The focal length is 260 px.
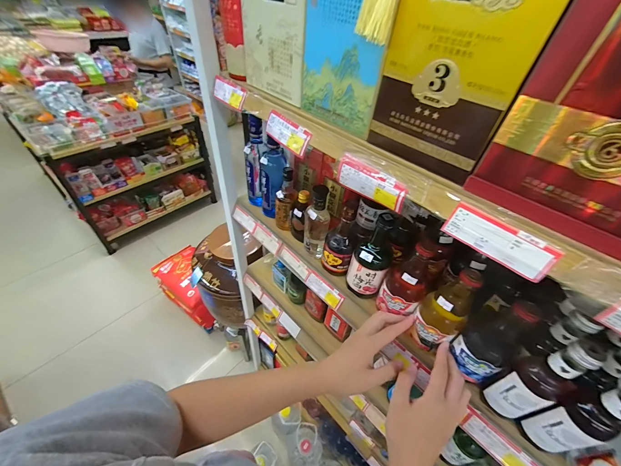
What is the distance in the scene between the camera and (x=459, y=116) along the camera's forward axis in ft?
1.132

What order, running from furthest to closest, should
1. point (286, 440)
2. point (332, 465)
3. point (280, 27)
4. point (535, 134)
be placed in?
1. point (286, 440)
2. point (332, 465)
3. point (280, 27)
4. point (535, 134)

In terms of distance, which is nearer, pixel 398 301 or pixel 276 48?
pixel 276 48

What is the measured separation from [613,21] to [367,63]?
18.6cm

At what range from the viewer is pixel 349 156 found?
13.12 inches

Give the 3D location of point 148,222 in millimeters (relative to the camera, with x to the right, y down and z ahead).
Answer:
(-1382, -87, 2222)

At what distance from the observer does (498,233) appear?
0.814 ft

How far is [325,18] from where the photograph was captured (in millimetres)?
303

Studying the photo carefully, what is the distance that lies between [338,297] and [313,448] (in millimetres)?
1074

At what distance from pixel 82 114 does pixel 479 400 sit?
2.407 m

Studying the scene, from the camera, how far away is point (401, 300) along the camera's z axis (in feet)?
1.414

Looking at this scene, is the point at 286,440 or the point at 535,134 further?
the point at 286,440

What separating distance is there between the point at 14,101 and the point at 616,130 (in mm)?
2931

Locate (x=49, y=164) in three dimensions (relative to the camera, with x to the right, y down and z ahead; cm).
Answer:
(-184.8, -48.8, 185.2)

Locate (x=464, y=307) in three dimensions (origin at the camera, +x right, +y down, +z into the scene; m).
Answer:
(0.220, 0.106, 0.374)

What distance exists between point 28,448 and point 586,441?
1.781 feet

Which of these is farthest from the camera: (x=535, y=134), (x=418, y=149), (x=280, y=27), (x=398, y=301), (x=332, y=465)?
(x=332, y=465)

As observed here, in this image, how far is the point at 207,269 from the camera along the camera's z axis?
1104 mm

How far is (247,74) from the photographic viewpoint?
45.7 centimetres

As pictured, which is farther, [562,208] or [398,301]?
[398,301]

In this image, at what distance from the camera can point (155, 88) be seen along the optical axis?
230.2 cm

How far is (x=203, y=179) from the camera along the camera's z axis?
8.006 ft

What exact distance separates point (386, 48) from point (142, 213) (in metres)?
2.380
